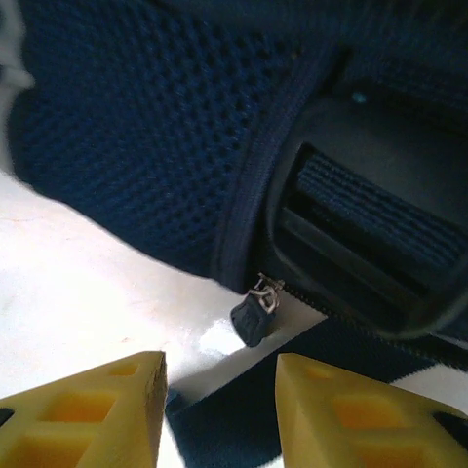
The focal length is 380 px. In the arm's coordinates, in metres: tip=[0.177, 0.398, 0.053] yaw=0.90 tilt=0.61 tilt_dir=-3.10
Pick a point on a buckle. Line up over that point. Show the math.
Buckle: at (374, 244)
Going straight down, the gripper lands at: (257, 342)
Offset right in the image ≈ 0.035 m
Offset up in the image ≈ 0.033 m
Image right, in the arm's axes = (cos(yaw), sin(yaw)) = (cos(0.90), sin(0.90)) = (0.622, 0.783)
Image up, in the arm's axes = (-sin(yaw), cos(yaw)) = (-0.783, 0.622)
Move = offset right · image right + offset up · image up = 0.035 · (0.622, 0.783) + 0.033 · (-0.783, 0.622) = (-0.004, 0.048) m
Goal = tip + move = (0.177, 0.398) + (-0.004, 0.048) = (0.173, 0.446) m
Length of the move = √((-0.004)² + 0.048²) = 0.048 m
Already lined up (within 0.02 m)? 0.048 ≥ 0.02, so no
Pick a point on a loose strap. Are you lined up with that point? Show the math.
Loose strap: at (335, 346)
Going straight down, the gripper lands at: (257, 342)
Offset right in the image ≈ 0.023 m
Offset up in the image ≈ 0.000 m
Image right, in the arm's axes = (cos(yaw), sin(yaw)) = (cos(0.90), sin(0.90)) = (0.622, 0.783)
Image up, in the arm's axes = (-sin(yaw), cos(yaw)) = (-0.783, 0.622)
Move = offset right · image right + offset up · image up = 0.023 · (0.622, 0.783) + 0.000 · (-0.783, 0.622) = (0.014, 0.018) m
Goal = tip + move = (0.177, 0.398) + (0.014, 0.018) = (0.191, 0.416) m
Length of the move = √(0.014² + 0.018²) = 0.023 m
Lined up (within 0.02 m)? 0.023 ≥ 0.02, so no
